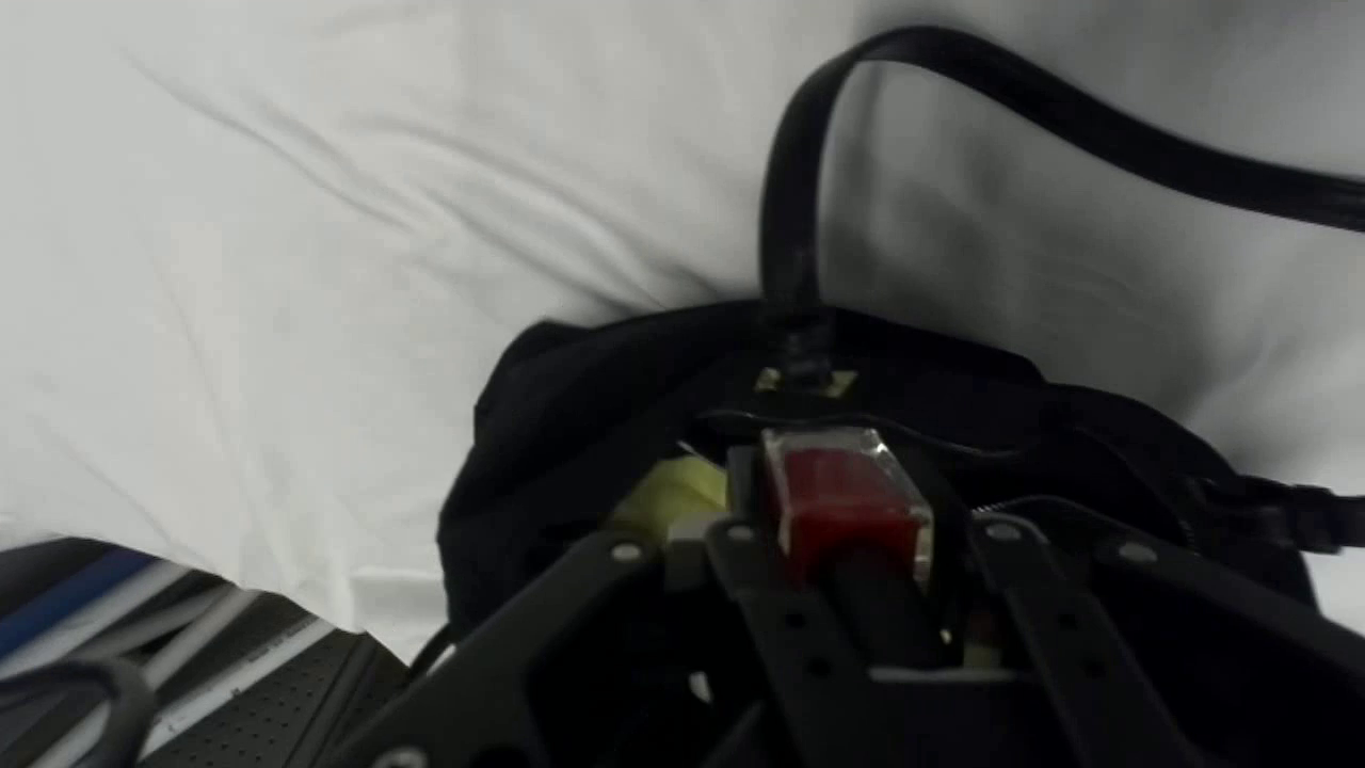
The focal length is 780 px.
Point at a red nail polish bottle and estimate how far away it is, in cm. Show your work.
Position in the image: (847, 496)
Opposite edges: (780, 511), (925, 501)
Size in the image = sqrt((925 - 780)^2 + (511 - 501)^2) = 145 px
True size: about 2.6 cm
Distance from the camera = focal length * true size / size in the image = 780 * 2.6 / 145 = 14.0 cm
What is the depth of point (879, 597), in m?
0.121
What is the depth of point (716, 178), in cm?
29.8
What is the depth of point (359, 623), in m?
0.490
